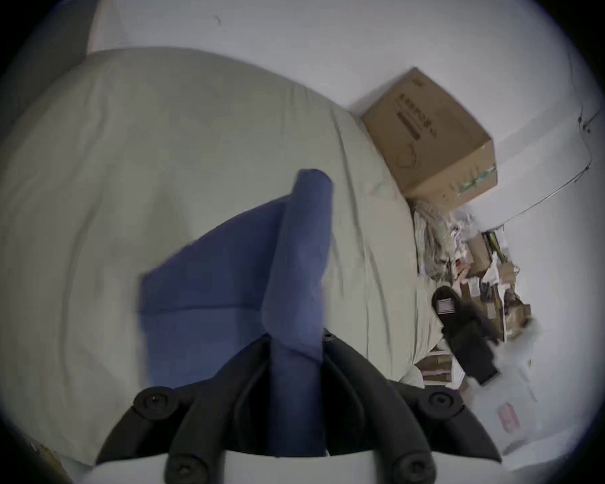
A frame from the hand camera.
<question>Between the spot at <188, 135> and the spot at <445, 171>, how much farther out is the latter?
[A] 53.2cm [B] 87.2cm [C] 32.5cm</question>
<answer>C</answer>
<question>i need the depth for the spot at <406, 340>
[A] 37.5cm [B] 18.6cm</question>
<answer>A</answer>
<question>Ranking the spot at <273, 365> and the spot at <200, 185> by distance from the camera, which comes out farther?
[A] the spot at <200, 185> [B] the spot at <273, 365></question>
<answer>A</answer>
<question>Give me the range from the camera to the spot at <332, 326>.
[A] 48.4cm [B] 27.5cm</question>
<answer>B</answer>
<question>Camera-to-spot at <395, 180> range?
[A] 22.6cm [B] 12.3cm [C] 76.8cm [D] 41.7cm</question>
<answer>C</answer>
